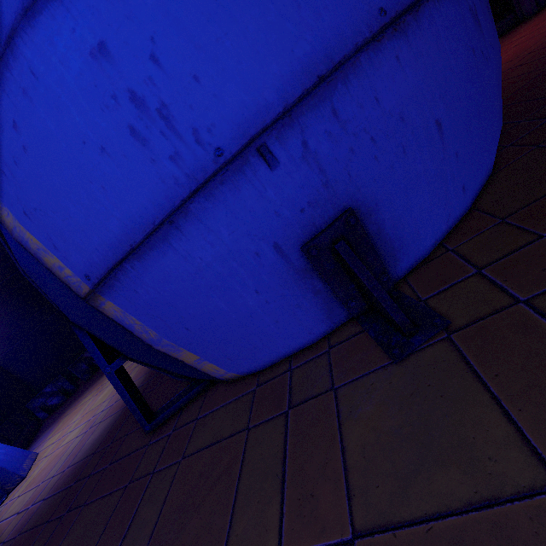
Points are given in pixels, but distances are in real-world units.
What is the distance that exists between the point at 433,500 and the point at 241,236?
5.72 ft

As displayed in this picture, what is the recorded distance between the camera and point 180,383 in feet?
13.9

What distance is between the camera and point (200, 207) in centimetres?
186

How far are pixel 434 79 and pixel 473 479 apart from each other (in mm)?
2463

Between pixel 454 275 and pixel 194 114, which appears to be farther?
pixel 454 275

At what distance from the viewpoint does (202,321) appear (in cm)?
233

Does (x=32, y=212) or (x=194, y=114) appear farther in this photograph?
(x=32, y=212)

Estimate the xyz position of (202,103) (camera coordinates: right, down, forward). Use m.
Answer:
(-0.43, -1.04, 1.68)

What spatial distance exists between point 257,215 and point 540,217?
2.11 meters

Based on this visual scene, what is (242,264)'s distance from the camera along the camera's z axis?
2.05 metres

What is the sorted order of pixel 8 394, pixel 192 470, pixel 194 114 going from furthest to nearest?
pixel 8 394 > pixel 192 470 > pixel 194 114

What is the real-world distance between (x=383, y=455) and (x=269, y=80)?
7.45 ft

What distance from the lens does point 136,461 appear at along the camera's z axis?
3.24m

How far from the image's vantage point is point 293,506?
1.60 m

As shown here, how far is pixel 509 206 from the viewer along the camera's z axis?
2354 mm

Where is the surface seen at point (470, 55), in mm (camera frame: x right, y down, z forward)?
(1588, -1753, 2195)

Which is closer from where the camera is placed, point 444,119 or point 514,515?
point 514,515

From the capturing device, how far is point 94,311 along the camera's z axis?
2.63 metres

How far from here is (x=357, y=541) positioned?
4.18ft

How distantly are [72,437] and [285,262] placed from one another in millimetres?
6982

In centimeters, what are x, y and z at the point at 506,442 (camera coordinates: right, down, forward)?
(102, 74, 119)

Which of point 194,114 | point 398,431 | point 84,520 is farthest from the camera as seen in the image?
point 84,520

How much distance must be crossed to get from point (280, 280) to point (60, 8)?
7.27ft
